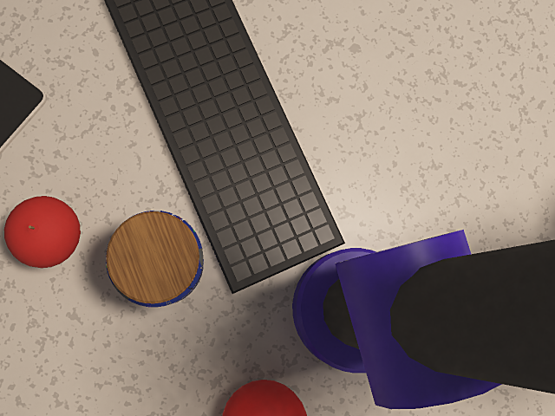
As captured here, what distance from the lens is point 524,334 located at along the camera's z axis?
254mm

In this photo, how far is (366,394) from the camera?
1.966 ft

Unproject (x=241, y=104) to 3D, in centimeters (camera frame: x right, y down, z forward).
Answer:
(-3.9, -11.1, 61.3)

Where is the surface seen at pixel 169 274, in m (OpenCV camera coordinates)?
(-0.093, 0.057, 0.490)

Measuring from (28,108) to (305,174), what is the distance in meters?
0.30

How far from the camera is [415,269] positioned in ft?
1.23

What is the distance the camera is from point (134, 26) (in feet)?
2.00

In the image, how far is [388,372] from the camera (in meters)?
0.38

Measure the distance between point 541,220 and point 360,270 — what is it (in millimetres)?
352

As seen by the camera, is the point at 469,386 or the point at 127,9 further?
the point at 127,9

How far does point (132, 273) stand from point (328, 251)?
0.22 meters

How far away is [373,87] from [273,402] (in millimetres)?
356

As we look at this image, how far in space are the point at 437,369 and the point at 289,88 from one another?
37.3 cm

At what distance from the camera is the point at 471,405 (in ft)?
2.00

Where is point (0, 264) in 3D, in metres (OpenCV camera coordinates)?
(-0.284, 0.058, 0.573)

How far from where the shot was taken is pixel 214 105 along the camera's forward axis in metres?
0.61

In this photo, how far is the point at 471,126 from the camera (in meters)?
0.66

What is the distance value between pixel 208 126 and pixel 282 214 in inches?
4.79

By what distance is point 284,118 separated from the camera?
61.8 centimetres
